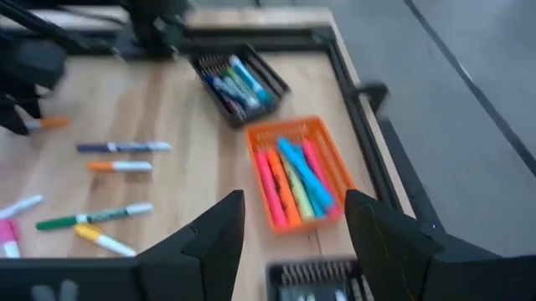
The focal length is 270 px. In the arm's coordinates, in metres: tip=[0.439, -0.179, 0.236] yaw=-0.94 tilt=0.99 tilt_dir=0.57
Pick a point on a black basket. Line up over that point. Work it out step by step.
Black basket: at (209, 61)
Spot straight below the gripper: (257, 293)
Error right in the picture ≈ -0.100 m
Error up in the picture ≈ 0.363 m
Picture right, in the arm's axes = (cos(yaw), sin(yaw)) = (cos(-0.94), sin(-0.94)) = (0.590, -0.808)
Picture up, in the arm's axes = (-sin(yaw), cos(yaw)) = (0.808, 0.590)
Move = error right × picture right + error up × picture up = -0.100 × (0.590, -0.808) + 0.363 × (0.808, 0.590) = (0.234, 0.295) m
Goal = tip + move = (0.439, -0.179) + (0.234, 0.295) = (0.673, 0.116) m
Distance to move = √(0.234² + 0.295²) = 0.377 m
Lined up to begin with (within 0.02 m)? 0.377 ≥ 0.02, so no
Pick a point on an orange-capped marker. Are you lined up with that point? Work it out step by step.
Orange-capped marker: at (135, 166)
Spot straight below the gripper: (257, 293)
Error right in the picture ≈ -0.181 m
Error up in the picture ≈ 0.158 m
Picture right, in the arm's axes = (cos(yaw), sin(yaw)) = (cos(-0.94), sin(-0.94)) = (0.590, -0.808)
Picture up, in the arm's axes = (-sin(yaw), cos(yaw)) = (0.808, 0.590)
Move = error right × picture right + error up × picture up = -0.181 × (0.590, -0.808) + 0.158 × (0.808, 0.590) = (0.021, 0.239) m
Goal = tip + move = (0.439, -0.179) + (0.021, 0.239) = (0.460, 0.060) m
Distance to move = √(0.021² + 0.239²) = 0.240 m
Lined up (within 0.02 m)? 0.240 ≥ 0.02, so no
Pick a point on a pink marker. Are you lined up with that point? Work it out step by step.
Pink marker: at (8, 230)
Spot straight below the gripper: (257, 293)
Error right in the picture ≈ -0.303 m
Error up in the picture ≈ 0.062 m
Picture right, in the arm's axes = (cos(yaw), sin(yaw)) = (cos(-0.94), sin(-0.94)) = (0.590, -0.808)
Picture up, in the arm's axes = (-sin(yaw), cos(yaw)) = (0.808, 0.590)
Move = error right × picture right + error up × picture up = -0.303 × (0.590, -0.808) + 0.062 × (0.808, 0.590) = (-0.129, 0.281) m
Goal = tip + move = (0.439, -0.179) + (-0.129, 0.281) = (0.310, 0.102) m
Distance to move = √((-0.129)² + 0.281²) = 0.309 m
Lined up (within 0.02 m)? 0.309 ≥ 0.02, so no
